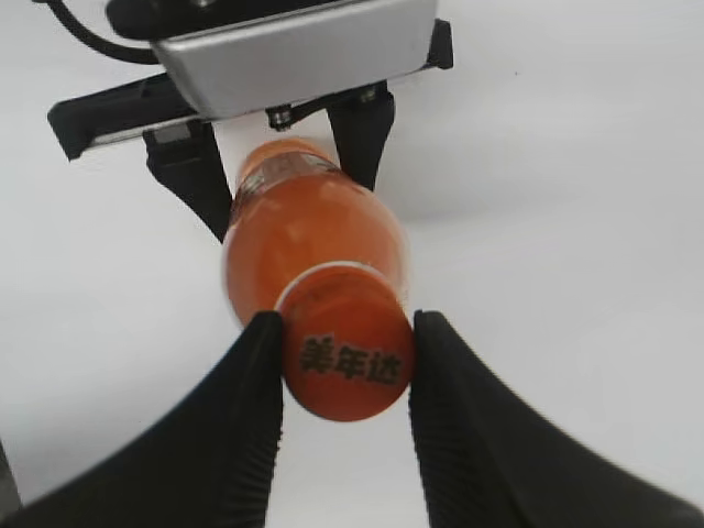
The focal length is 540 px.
How far across, left or right, is the cap at (344, 358) from the jaws in mm?
left 1 millimeter

What's the z-distance of the cap at (344, 358) from the camera?
(A) 107 millimeters
(B) 39 millimeters
(C) 64 millimeters
(D) 23 millimeters
A

